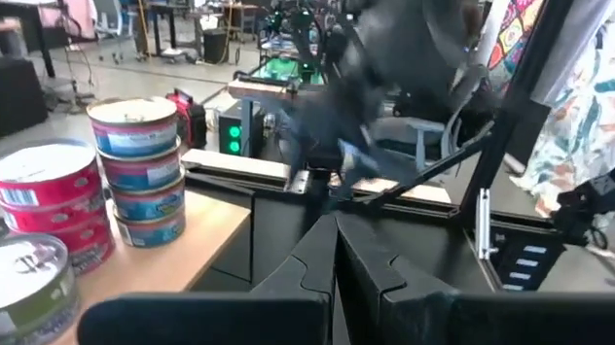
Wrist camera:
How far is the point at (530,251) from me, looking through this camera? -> 0.743 m
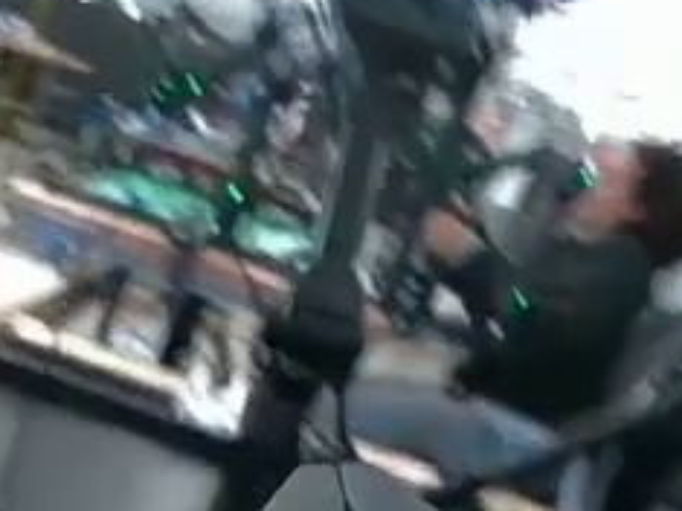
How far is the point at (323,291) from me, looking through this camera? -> 0.733 m
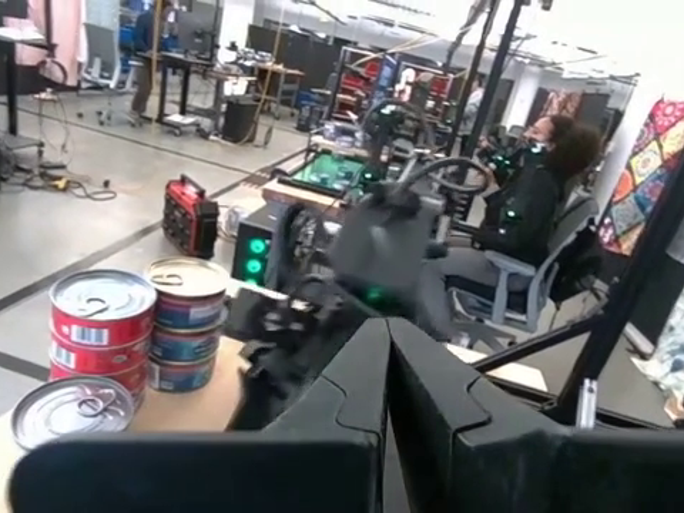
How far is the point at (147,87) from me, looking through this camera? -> 4.947 m
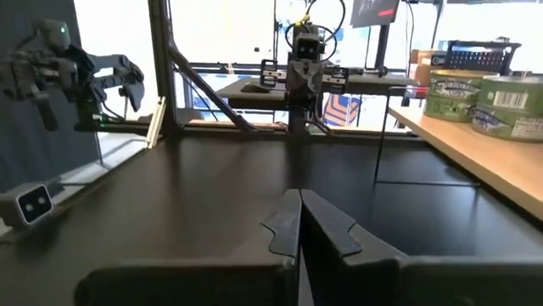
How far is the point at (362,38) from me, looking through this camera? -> 3.027 m
